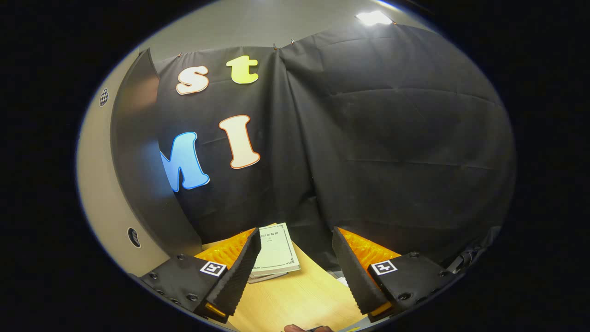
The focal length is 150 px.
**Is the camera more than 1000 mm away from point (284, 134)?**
No

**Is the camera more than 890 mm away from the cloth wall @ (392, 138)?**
No

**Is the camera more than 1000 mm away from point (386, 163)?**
No

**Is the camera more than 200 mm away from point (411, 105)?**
Yes

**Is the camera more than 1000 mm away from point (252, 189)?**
No

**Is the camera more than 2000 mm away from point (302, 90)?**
No

